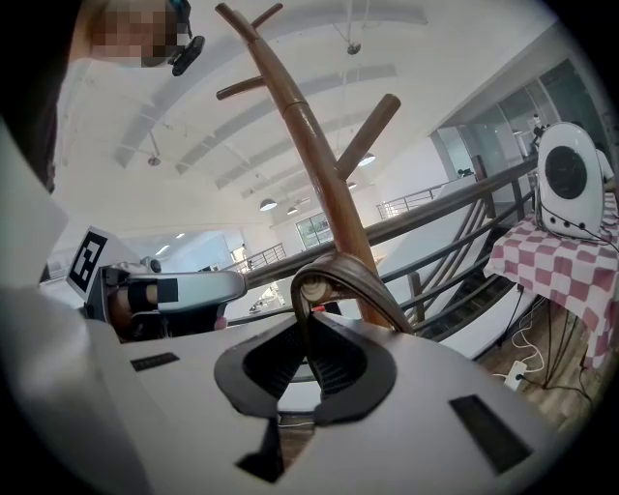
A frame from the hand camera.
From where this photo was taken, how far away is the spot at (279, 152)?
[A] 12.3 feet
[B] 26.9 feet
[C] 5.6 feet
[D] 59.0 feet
A
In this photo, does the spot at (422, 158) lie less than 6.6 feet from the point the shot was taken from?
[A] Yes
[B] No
B
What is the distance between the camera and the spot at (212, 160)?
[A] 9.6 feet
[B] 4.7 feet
A
